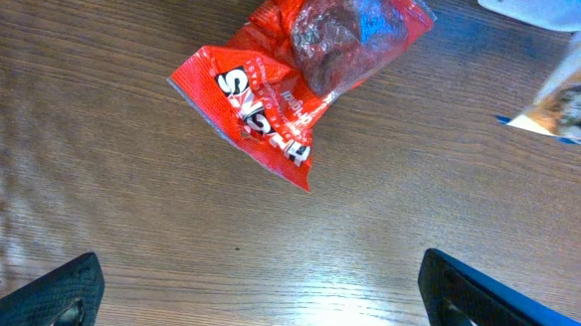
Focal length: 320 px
Which way is the red snack packet from the gripper, left or right? Format: JSON
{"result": "right"}

In the gripper's camera frame: up or down to point at the red snack packet? Format: JSON
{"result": "up"}

Would moving the gripper 9 inches in its pointing direction leave it still before the red snack packet? Format: JSON
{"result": false}

